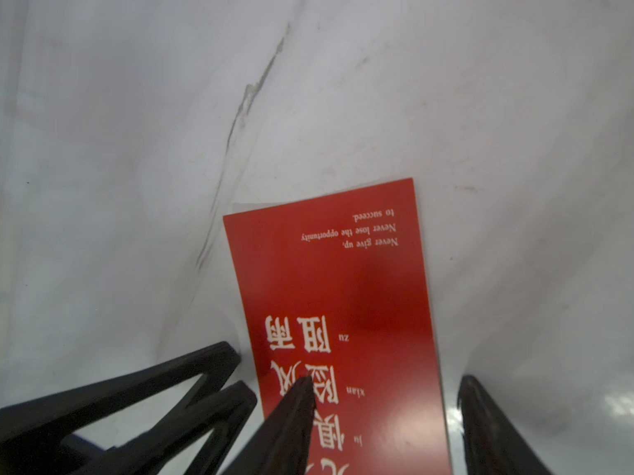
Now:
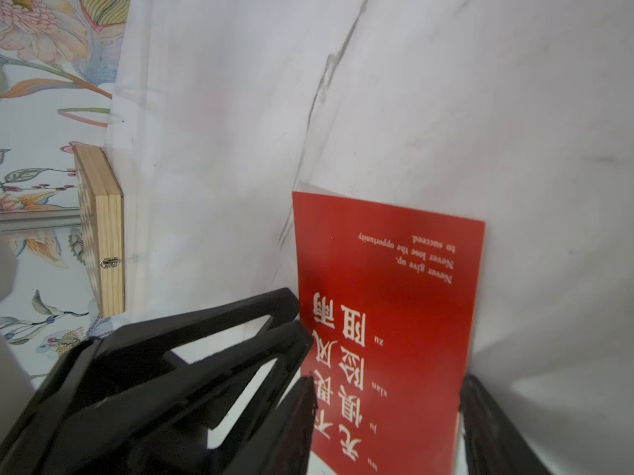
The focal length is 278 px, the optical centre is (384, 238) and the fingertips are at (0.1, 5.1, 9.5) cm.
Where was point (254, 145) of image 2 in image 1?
[165, 166]
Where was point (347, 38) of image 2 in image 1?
[265, 72]
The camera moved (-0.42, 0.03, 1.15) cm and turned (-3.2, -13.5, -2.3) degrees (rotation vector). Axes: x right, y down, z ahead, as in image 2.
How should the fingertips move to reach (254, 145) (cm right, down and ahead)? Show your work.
In image 1: (165, 166)
Lens distortion: small
With the camera's turn undone = (165, 166) rotated by (3.2, 13.5, 2.3) degrees = (256, 154)
Shift in y = 154 - 145 = 9 px, too small to triangulate
Estimated depth ~ 15.9 cm
Right of the camera ~ -7.4 cm
Down from the camera ~ -5.0 cm
Offset = (right, down, depth) - fingertips = (-7.4, -5.0, 15.9) - (0.1, 5.1, 9.5) = (-7.5, -10.1, 6.4) cm
Between the fingers? no
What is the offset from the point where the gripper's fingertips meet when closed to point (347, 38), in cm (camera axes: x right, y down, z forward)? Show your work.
In image 1: (265, 72)
Lens distortion: small
With the camera's turn undone = (265, 72) rotated by (3.2, 13.5, 2.3) degrees = (341, 59)
Shift in y = 59 - 38 = 21 px
Pixels from centre = 59 - 238 = -179 px
Depth = (focal length * move down - pixels from centre * move ahead) / shift = (278 * 0.03 - (-179) * 1.15) / 21 = (8.34 - (-205.85)) / 21 = 214.19 / 21 = 10.2 cm
Right of the camera ~ -1.3 cm
Down from the camera ~ -6.9 cm
Offset = (right, down, depth) - fingertips = (-1.3, -6.9, 10.2) - (0.1, 5.1, 9.5) = (-1.4, -12.0, 0.7) cm
Between the fingers? no
